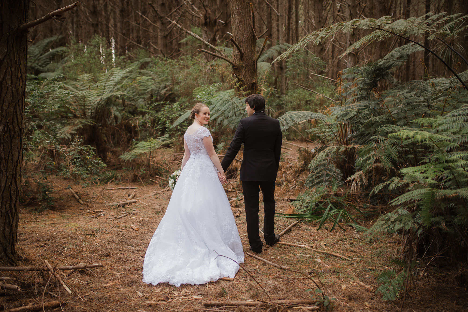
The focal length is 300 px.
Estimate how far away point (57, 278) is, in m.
3.025
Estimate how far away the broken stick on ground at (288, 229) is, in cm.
474.4
